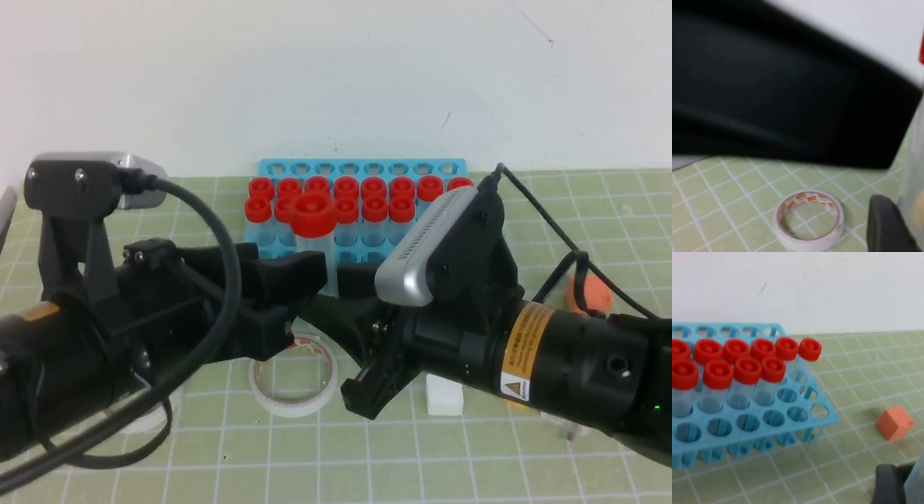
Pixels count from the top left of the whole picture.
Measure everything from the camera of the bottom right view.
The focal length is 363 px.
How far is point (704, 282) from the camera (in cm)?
45.6
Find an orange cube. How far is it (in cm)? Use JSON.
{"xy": [894, 423], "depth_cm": 50.8}
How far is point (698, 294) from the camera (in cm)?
46.5
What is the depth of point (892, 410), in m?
0.521
